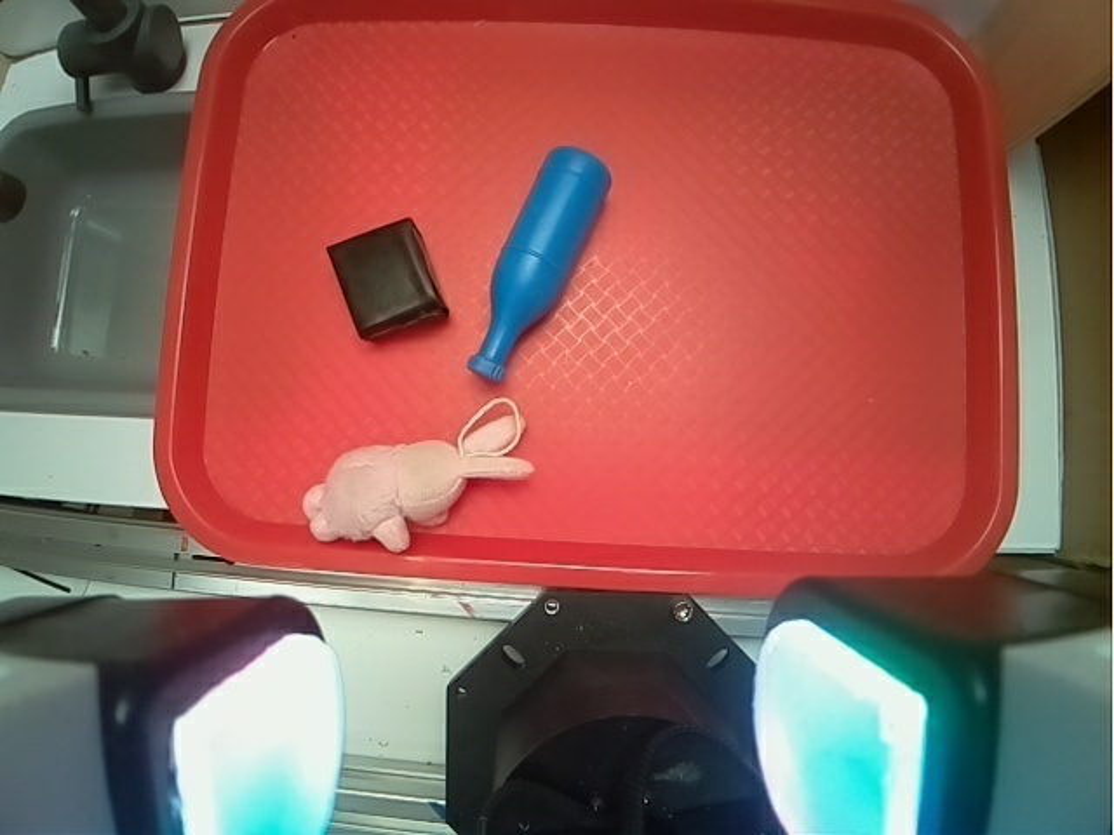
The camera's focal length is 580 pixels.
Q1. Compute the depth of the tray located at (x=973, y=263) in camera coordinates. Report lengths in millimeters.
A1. 285

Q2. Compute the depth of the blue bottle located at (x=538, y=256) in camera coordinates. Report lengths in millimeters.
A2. 270

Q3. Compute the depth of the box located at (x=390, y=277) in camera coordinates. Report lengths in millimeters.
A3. 279

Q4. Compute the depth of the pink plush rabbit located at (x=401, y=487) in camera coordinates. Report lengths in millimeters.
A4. 259

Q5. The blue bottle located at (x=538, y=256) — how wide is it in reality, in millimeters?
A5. 34

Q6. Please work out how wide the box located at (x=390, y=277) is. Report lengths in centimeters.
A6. 4.4

